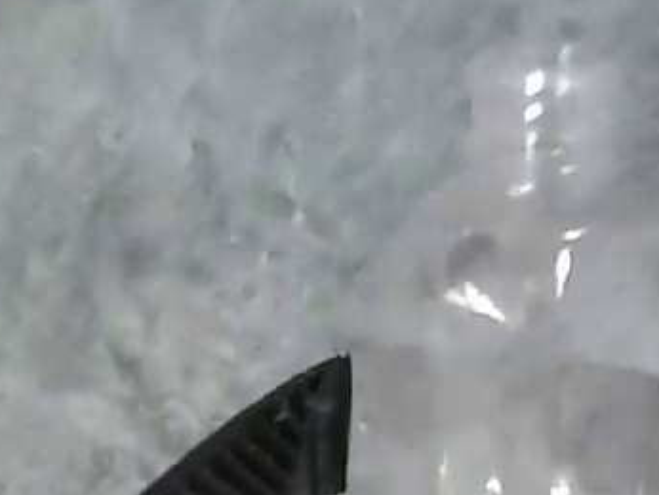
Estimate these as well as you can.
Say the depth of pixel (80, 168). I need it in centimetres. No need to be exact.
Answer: 14 centimetres
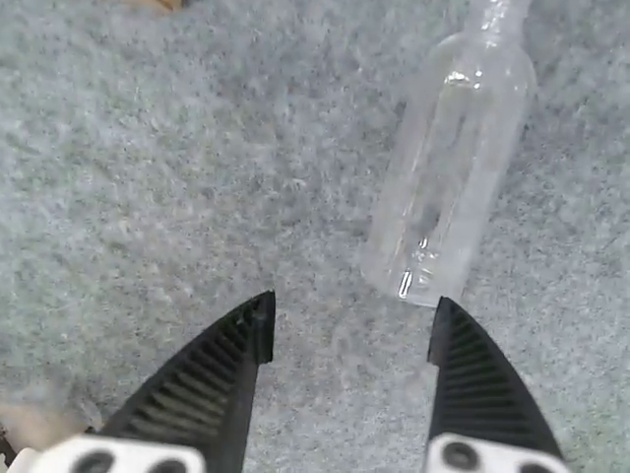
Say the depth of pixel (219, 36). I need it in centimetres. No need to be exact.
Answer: 17 centimetres
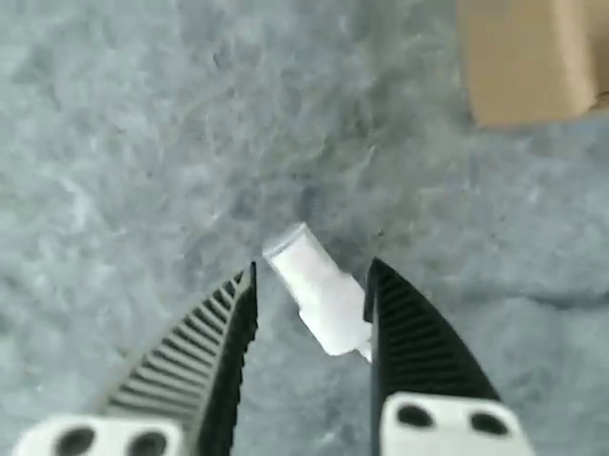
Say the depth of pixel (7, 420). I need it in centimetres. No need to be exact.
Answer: 16 centimetres
